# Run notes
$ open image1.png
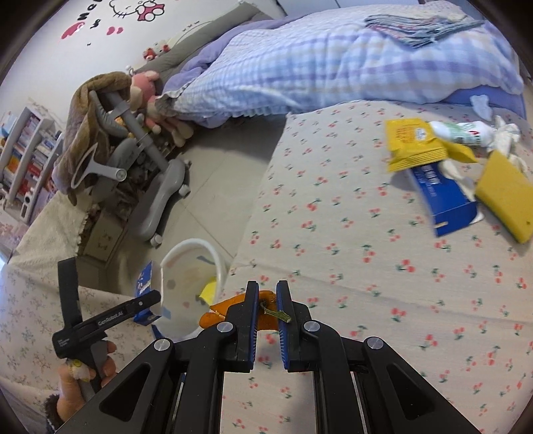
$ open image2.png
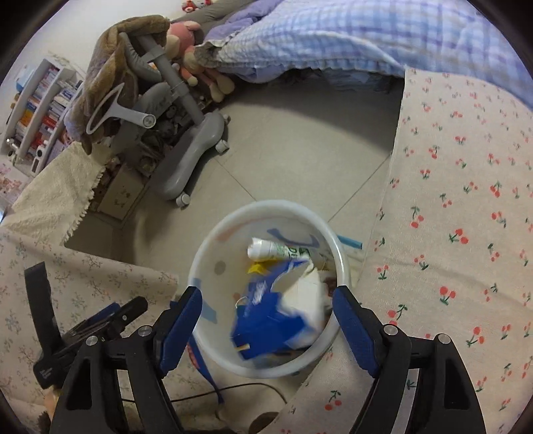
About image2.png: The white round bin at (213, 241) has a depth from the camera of 251 millimeters.
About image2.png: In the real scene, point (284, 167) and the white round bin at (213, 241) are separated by 510 millimeters, point to point.
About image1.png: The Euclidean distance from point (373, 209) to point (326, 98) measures 317 millimeters.
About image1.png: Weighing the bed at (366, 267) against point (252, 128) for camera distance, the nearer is the bed at (366, 267).
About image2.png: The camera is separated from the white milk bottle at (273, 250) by 258 millimeters.
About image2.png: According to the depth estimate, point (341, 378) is 118 millimeters from the camera.
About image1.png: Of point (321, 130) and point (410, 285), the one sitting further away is point (321, 130).
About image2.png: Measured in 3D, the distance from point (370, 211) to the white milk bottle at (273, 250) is 342 millimeters.
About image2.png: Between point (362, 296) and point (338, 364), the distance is 56 millimeters.
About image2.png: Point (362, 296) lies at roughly 139 millimeters from the camera.
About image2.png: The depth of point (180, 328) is 80 millimeters.
